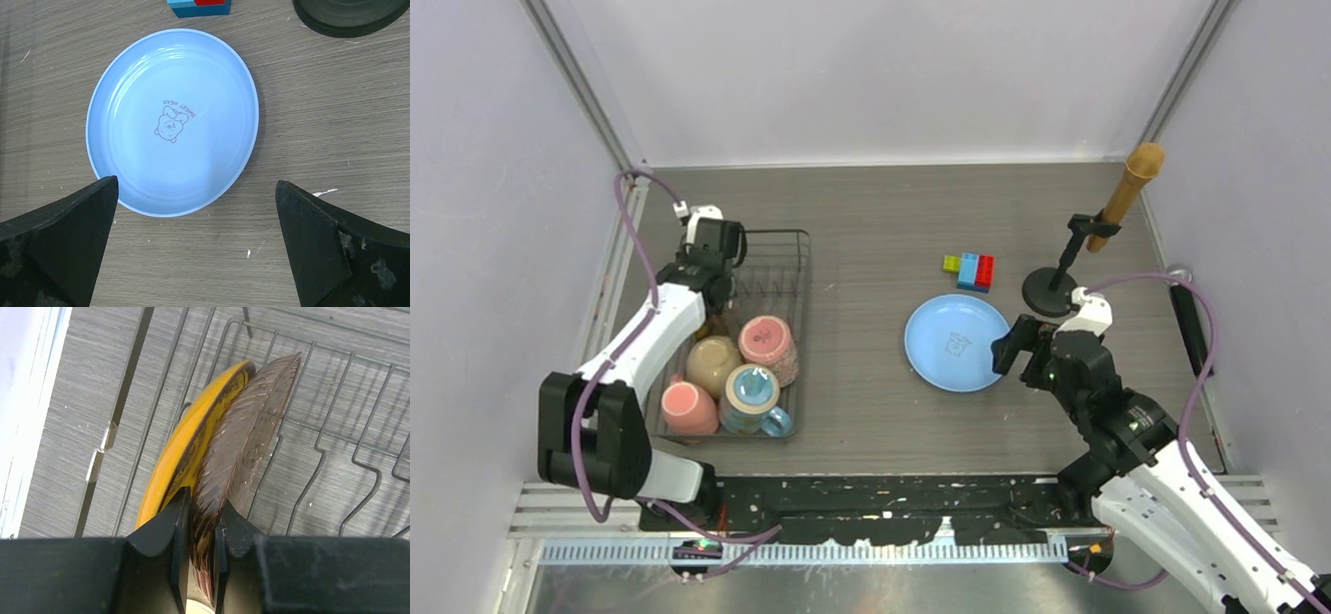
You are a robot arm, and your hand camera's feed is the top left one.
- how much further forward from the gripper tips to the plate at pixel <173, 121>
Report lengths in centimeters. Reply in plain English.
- The approach-axis offset between the TCP and the plate at pixel <173, 121> is 14.3 centimeters.
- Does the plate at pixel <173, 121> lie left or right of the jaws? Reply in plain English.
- To bring the tool in line with the plate at pixel <173, 121>, nudge it left.
